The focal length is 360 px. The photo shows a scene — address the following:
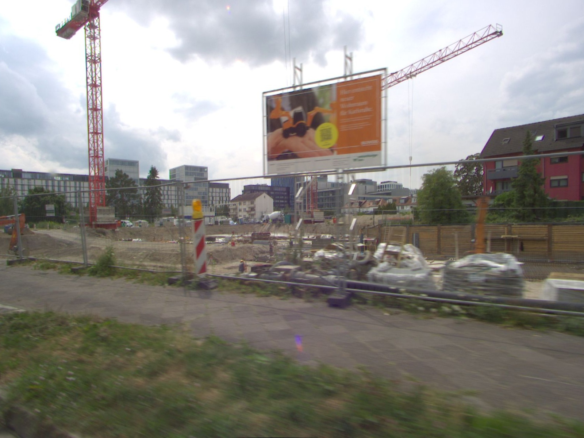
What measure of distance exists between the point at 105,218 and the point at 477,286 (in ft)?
243

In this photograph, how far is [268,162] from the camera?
924 centimetres

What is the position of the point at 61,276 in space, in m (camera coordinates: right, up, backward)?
(-5.51, -1.32, -8.26)

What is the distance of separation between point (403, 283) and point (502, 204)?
40.5 metres

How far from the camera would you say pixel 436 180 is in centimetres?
3816

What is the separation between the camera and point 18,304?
5591mm

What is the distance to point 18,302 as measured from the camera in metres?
5.75

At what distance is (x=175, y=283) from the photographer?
274 inches

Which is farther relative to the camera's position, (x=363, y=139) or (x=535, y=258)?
(x=535, y=258)

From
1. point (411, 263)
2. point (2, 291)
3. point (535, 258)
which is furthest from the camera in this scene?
point (535, 258)

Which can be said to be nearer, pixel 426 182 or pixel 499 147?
pixel 426 182

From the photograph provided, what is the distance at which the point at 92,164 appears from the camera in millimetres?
69708

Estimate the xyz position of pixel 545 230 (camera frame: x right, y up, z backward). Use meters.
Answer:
(22.39, -0.96, -32.99)

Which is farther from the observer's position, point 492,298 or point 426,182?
point 426,182

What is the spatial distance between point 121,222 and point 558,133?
77252mm

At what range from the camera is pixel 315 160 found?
28.3ft

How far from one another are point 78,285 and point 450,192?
37462mm

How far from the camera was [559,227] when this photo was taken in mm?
32551

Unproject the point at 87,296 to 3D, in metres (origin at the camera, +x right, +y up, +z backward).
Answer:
(-3.57, -1.29, -6.04)

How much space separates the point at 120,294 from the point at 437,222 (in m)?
37.5

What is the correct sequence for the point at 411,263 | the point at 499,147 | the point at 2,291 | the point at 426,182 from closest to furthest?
the point at 2,291 < the point at 411,263 < the point at 426,182 < the point at 499,147

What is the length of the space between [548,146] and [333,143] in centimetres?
4917

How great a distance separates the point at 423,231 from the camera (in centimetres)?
3790
